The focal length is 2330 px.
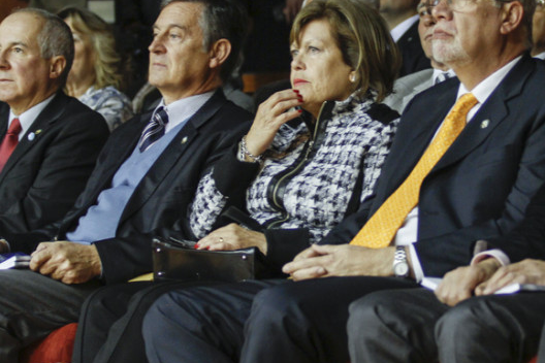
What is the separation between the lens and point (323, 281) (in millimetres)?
4813

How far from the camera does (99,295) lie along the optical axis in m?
5.53

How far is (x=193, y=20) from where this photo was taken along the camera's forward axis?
6792 mm

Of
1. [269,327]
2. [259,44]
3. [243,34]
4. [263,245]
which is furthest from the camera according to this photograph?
[259,44]

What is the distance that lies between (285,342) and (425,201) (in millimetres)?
714

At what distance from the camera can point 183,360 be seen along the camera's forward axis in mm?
4947

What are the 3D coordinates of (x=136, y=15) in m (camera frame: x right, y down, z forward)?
(-0.61, -0.74, 10.44)

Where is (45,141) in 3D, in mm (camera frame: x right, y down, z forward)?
(-675, -118, 6959)

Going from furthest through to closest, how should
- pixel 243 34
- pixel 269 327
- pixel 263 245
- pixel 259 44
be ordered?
pixel 259 44 → pixel 243 34 → pixel 263 245 → pixel 269 327

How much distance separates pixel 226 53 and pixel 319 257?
180 cm

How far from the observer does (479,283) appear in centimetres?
452

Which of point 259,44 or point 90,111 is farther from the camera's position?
point 259,44

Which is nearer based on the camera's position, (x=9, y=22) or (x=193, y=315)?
(x=193, y=315)

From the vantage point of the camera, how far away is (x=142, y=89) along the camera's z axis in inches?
352

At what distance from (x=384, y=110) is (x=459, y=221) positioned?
918 millimetres

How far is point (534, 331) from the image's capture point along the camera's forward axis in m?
4.19

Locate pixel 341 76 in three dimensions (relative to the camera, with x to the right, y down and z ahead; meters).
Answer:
(0.18, -0.27, 6.09)

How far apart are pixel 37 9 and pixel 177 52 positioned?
904mm

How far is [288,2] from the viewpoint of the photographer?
34.3ft

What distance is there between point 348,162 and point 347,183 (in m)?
0.06

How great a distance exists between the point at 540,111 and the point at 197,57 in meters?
1.88

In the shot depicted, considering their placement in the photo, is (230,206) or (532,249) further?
(230,206)

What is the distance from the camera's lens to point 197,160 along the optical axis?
627 cm
